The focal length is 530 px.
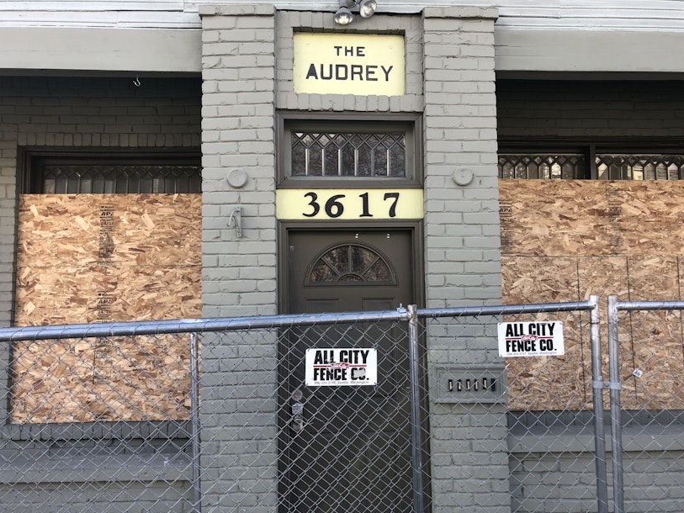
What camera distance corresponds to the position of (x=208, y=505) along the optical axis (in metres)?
3.78

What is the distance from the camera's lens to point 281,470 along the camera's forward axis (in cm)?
394

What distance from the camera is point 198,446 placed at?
2.72 m

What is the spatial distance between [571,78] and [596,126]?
45.4 inches

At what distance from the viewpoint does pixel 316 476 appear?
160 inches

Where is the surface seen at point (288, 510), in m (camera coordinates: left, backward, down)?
(0.39, -3.93, 1.89)

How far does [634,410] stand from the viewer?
4949 mm

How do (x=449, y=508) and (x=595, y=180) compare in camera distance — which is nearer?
(x=449, y=508)

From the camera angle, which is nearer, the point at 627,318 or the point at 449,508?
the point at 449,508

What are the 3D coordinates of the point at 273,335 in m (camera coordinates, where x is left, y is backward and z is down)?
(0.50, -3.84, 0.58)

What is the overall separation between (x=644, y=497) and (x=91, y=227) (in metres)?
5.39

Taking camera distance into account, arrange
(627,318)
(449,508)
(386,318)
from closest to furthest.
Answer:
(386,318), (449,508), (627,318)

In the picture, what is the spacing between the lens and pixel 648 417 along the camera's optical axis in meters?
4.98

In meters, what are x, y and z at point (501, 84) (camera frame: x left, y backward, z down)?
(-1.57, -5.22, -1.70)

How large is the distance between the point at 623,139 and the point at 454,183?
2.60 metres

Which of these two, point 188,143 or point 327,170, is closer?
point 327,170

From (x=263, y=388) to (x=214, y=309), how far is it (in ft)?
2.22

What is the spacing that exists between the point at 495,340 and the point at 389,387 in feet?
2.92

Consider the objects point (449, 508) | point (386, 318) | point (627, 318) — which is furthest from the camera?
point (627, 318)

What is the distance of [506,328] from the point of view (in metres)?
2.55

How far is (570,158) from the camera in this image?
5624mm

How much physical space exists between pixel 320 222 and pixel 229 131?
0.97 m

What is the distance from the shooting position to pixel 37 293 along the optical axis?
5060mm
